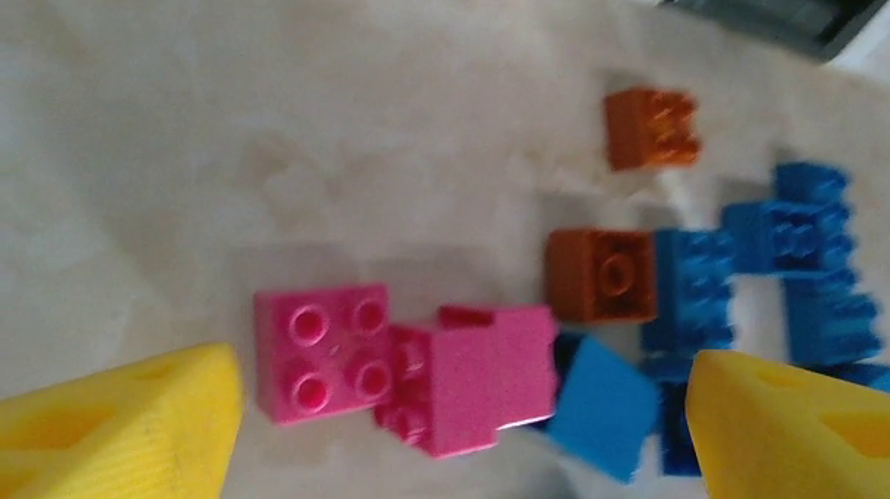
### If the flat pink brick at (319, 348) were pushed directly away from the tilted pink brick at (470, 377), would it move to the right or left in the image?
left

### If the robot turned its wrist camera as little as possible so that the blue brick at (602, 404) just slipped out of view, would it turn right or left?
left

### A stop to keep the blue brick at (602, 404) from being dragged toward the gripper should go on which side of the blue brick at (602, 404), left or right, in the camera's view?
left

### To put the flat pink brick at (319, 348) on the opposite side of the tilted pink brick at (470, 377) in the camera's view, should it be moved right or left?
right

